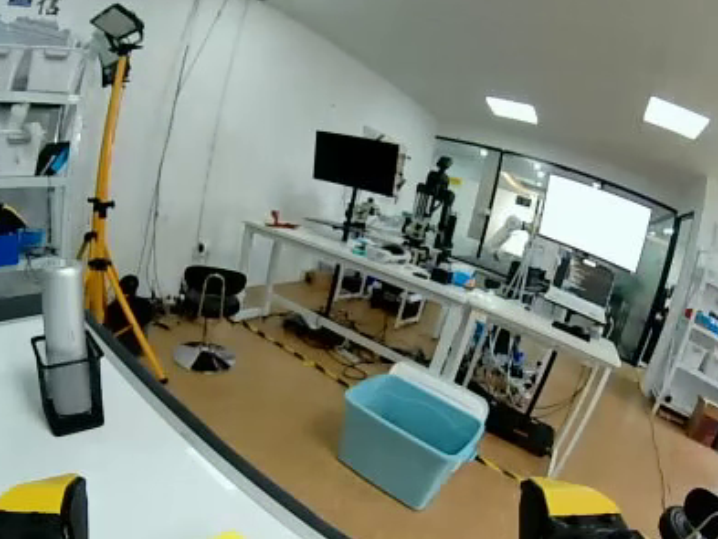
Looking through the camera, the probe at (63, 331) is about 0.31m away.
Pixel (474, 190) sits 5.63m from the camera.
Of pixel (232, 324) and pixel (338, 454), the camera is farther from pixel (232, 324).
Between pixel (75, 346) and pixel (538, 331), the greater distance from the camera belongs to pixel (538, 331).
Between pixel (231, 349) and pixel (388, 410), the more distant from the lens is pixel (231, 349).
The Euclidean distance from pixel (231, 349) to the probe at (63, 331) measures 2.05m.
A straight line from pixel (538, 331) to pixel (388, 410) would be 0.77m long.
